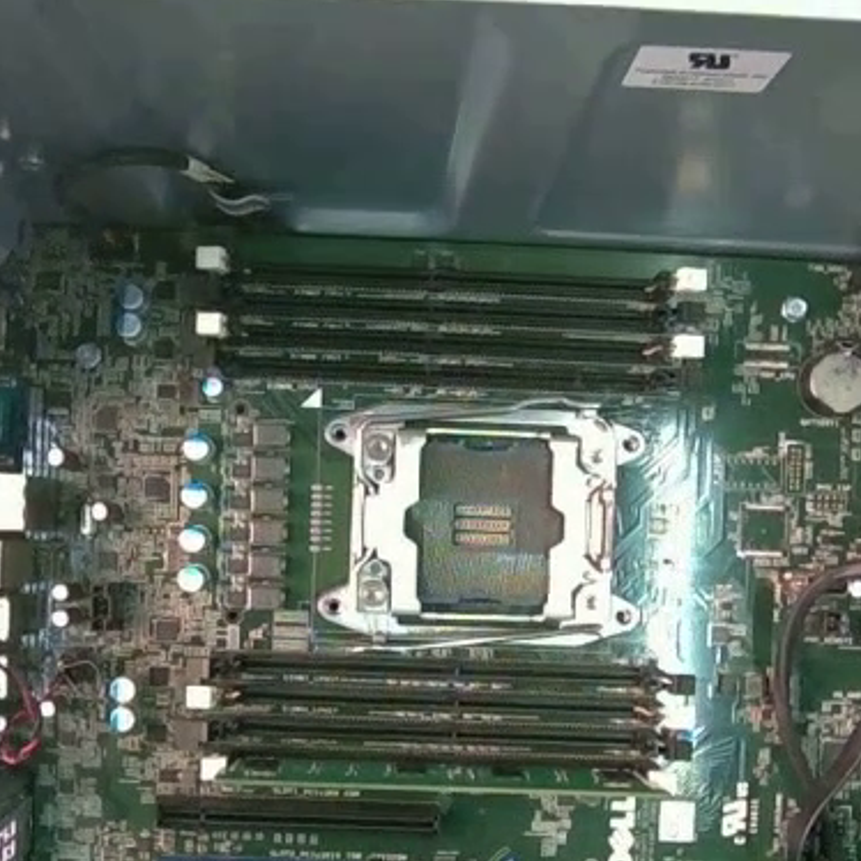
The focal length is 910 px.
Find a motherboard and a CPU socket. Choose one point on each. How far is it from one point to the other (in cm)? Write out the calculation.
Motherboard: at (424, 539), depth ≈ 29.4 cm
CPU socket: at (482, 505), depth ≈ 29.4 cm
Difference across the image ≈ 2.2 cm
Depth difference = 29.4 - 29.4 = 0.0 cm
Straight-line distance = √(difference across the image² + depth difference²) = √(2.2² + 0.0²) = 2.2 cm
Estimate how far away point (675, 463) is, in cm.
29.7
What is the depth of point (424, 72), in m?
0.193
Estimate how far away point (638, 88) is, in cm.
19.5
